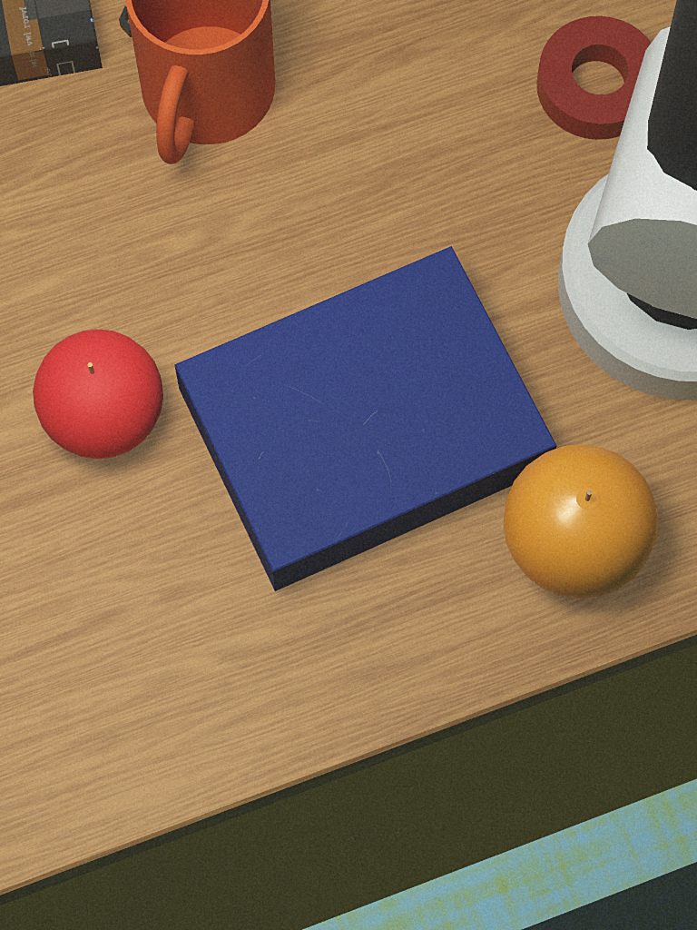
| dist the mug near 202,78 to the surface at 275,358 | 0.16 m |
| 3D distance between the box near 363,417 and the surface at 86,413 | 0.14 m |
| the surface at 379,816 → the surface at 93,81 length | 0.75 m |
